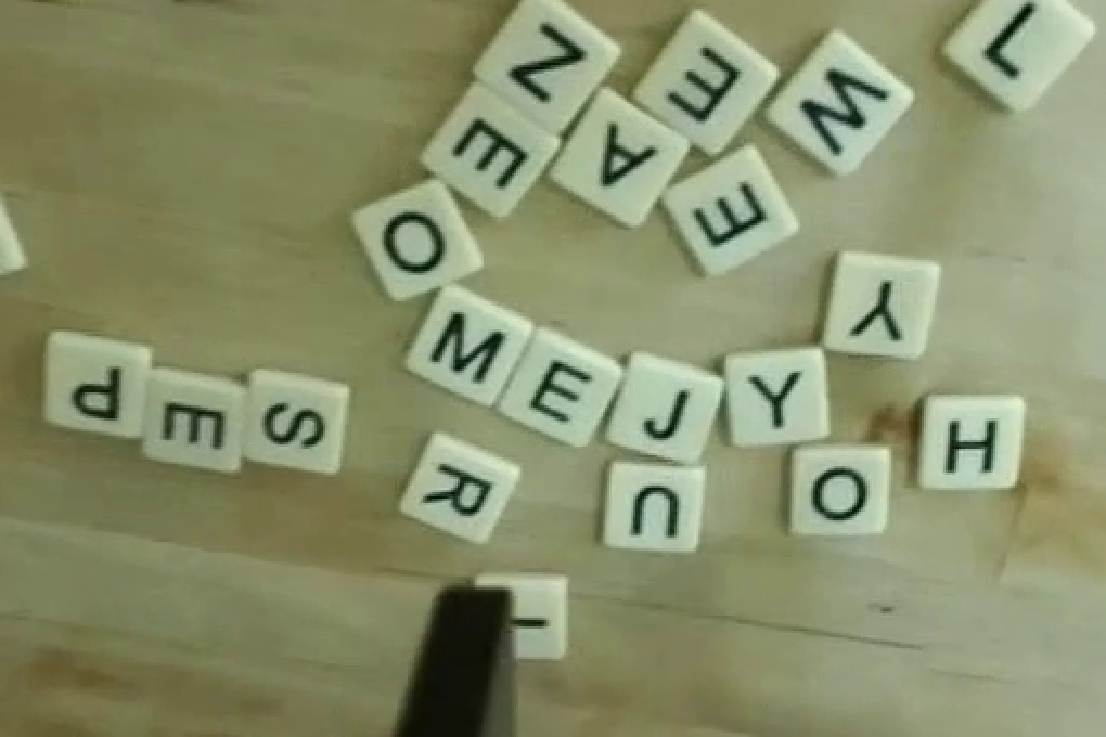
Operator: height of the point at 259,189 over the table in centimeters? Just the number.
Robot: 0.0
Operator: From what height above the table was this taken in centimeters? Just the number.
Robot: 27.8
